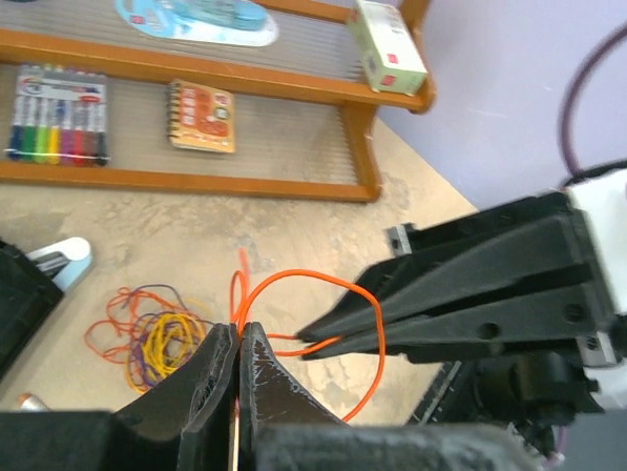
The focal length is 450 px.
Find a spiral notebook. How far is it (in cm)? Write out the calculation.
Pixel: (200, 104)
Edges: (169, 116), (233, 116)
Size in pixels = 233 - 169 = 64 px
Physical size ≈ 8.4 cm
Distance from the camera = focal length * physical size / size in pixels = 450 * 8.4 / 64 = 59.1 cm
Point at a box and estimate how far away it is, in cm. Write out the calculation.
Pixel: (392, 62)
Edges: (361, 56), (411, 37)
Size in pixels = sqrt((411 - 361)^2 + (56 - 37)^2) = 53 px
Physical size ≈ 6.1 cm
Distance from the camera = focal length * physical size / size in pixels = 450 * 6.1 / 53 = 51.8 cm
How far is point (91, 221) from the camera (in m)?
0.501
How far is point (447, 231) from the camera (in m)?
0.233
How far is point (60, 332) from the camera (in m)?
0.442
